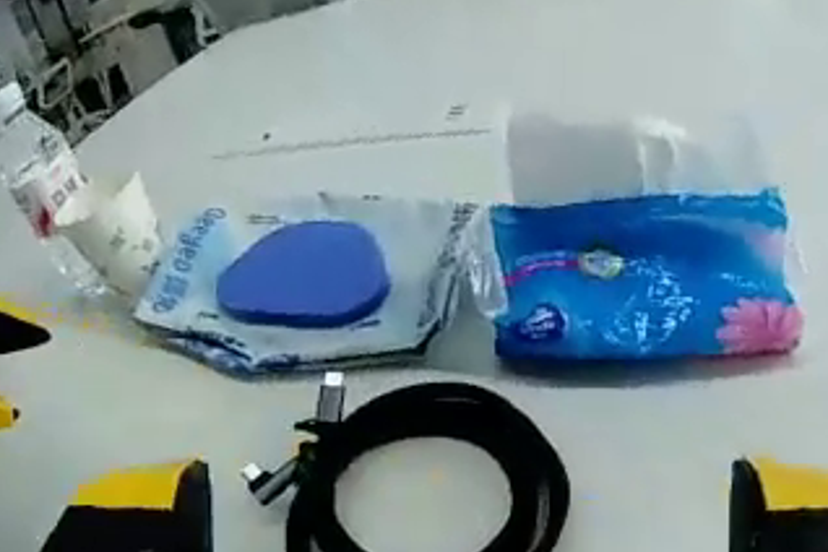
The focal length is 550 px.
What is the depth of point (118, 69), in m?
4.004
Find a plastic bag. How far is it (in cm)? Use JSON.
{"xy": [639, 246], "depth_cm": 23.5}
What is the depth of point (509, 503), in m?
0.193
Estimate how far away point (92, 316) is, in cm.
36.0
